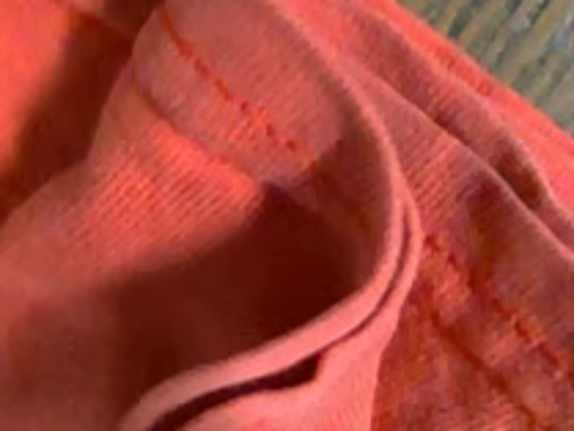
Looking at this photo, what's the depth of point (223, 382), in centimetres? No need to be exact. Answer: 9 centimetres.
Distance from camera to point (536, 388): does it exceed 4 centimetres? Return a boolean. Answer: True
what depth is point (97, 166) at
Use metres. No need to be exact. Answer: 0.09 metres.
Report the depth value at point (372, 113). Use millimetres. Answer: 84 millimetres.
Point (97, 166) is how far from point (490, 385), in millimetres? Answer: 45 millimetres.
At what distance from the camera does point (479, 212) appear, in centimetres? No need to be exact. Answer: 9 centimetres.
